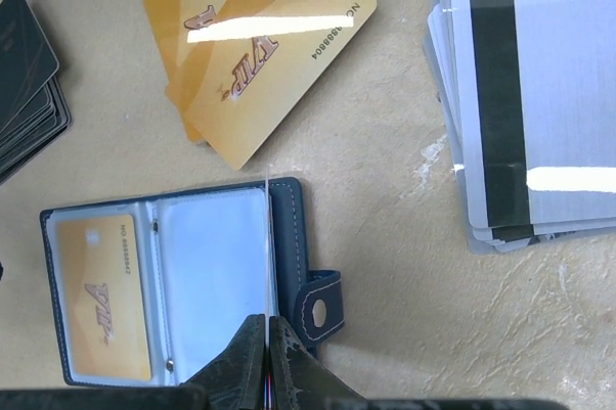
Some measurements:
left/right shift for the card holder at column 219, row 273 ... Left 2.3 cm.
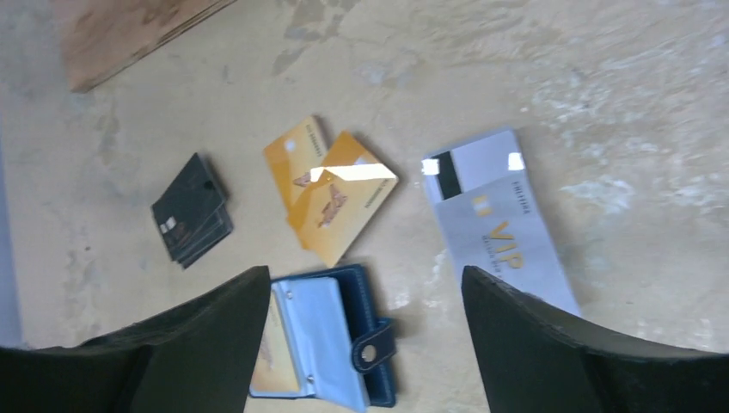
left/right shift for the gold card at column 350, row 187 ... Left 1.2 cm.
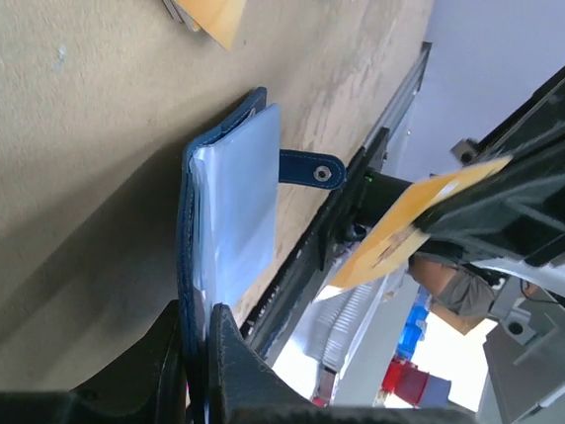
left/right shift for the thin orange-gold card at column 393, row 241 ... Right 7.7 cm.
